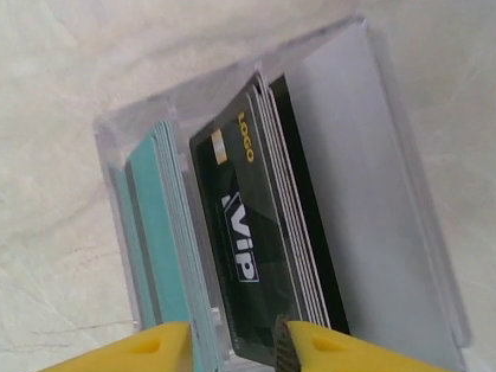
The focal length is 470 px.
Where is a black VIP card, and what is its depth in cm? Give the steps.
Location: (246, 233)
Endpoints: (221, 113), (272, 364)
Apparent span = sqrt((272 - 221)^2 + (364 - 113)^2) = 256 px
Physical span ≈ 8.1 cm
Distance from the camera = focal length * physical span / apparent span = 470 * 8.1 / 256 = 14.9 cm
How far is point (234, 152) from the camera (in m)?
0.151
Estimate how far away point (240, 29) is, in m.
0.208
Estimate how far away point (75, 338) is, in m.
0.217
